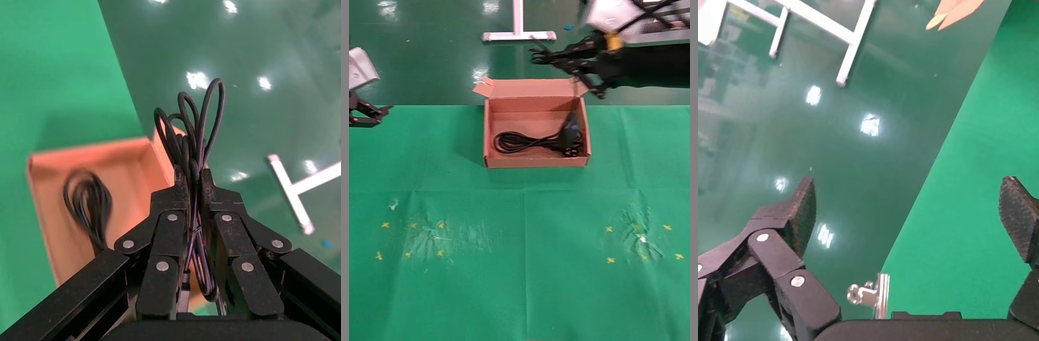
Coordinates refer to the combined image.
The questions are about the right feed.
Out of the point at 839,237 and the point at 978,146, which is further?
the point at 839,237

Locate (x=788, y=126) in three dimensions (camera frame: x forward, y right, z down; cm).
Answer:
(188.1, -47.1, -26.2)

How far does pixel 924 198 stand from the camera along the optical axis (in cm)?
38.8

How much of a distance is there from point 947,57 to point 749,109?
5.264 feet

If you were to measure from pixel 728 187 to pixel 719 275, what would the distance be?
2404 millimetres

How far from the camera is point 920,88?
1202 millimetres

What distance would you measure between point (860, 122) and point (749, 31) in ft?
5.063

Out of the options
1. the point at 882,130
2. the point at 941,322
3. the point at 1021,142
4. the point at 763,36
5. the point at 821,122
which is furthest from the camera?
the point at 763,36

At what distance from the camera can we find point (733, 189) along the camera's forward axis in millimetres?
2254

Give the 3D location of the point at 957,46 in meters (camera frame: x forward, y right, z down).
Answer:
(1.091, 0.316, -0.441)

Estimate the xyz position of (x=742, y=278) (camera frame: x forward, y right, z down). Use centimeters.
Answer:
(10.3, -4.1, 3.5)

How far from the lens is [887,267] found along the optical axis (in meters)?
0.423

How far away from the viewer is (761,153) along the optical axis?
2.063 metres

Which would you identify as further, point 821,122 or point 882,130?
point 821,122

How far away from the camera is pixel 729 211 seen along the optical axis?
2.253 meters

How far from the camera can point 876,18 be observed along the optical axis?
1428mm

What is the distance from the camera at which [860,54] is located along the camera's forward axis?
149.2cm

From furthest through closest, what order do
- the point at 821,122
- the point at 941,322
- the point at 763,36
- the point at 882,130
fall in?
the point at 763,36, the point at 821,122, the point at 882,130, the point at 941,322

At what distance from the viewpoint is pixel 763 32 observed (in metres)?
2.241

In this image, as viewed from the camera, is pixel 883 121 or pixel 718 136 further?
pixel 718 136

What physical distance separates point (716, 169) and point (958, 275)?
2496mm

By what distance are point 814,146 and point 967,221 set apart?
4.604ft

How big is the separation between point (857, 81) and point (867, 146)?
1.094 feet
